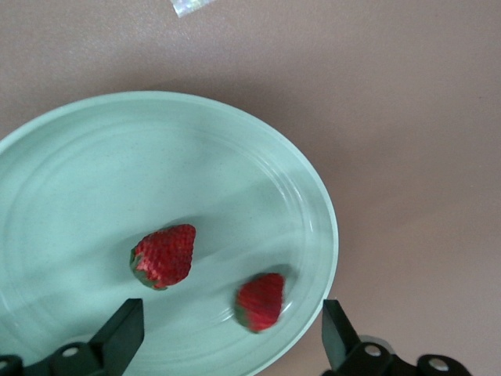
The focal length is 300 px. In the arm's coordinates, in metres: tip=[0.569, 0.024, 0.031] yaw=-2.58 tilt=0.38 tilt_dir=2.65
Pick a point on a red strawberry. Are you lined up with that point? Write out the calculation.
Red strawberry: at (160, 258)
Where the gripper would land: (226, 268)
Gap right in the image ≈ -0.035 m
Gap up in the image ≈ 0.028 m
Image right, in the arm's axes = (cos(yaw), sin(yaw)) = (cos(-2.58), sin(-2.58)) = (-0.846, -0.533)
Image up, in the arm's axes = (-sin(yaw), cos(yaw)) = (0.533, -0.846)
Move = gap right * image right + gap up * image up = -0.035 * (-0.846, -0.533) + 0.028 * (0.533, -0.846) = (0.045, -0.005) m
Goal = tip + move = (0.569, 0.024) + (0.045, -0.005) = (0.614, 0.019) m
Length of the move = sqrt(0.045^2 + (-0.005)^2) = 0.045 m
Lined up (within 0.02 m)? 0.045 >= 0.02, so no
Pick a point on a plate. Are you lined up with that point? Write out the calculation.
Plate: at (105, 170)
Where the gripper would land: (226, 268)
Gap right in the image ≈ -0.059 m
Gap up in the image ≈ 0.071 m
Image right, in the arm's axes = (cos(yaw), sin(yaw)) = (cos(-2.58), sin(-2.58)) = (-0.846, -0.533)
Image up, in the arm's axes = (-sin(yaw), cos(yaw)) = (0.533, -0.846)
Move = gap right * image right + gap up * image up = -0.059 * (-0.846, -0.533) + 0.071 * (0.533, -0.846) = (0.088, -0.029) m
Goal = tip + move = (0.569, 0.024) + (0.088, -0.029) = (0.657, -0.005) m
Length of the move = sqrt(0.088^2 + (-0.029)^2) = 0.093 m
Lined up (within 0.02 m)? 0.093 >= 0.02, so no
